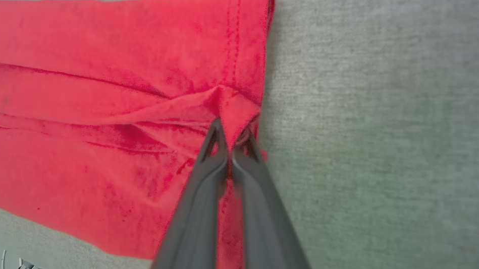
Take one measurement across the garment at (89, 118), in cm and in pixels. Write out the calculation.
Real size ≈ 14.5 cm
Edge pixels: (89, 0), (89, 243)
Size in pixels = 243 − 0 = 243 px
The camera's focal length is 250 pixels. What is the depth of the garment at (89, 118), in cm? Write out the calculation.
Distance from the camera = focal length × real size / size in pixels = 250 × 14.5 / 243 = 14.9 cm
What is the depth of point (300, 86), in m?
0.101
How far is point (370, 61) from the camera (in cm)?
9.2
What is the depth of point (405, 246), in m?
0.089
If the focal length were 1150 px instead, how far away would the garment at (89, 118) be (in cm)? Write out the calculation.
Distance from the camera = focal length × real size / size in pixels = 1150 × 14.5 / 243 = 68.6 cm
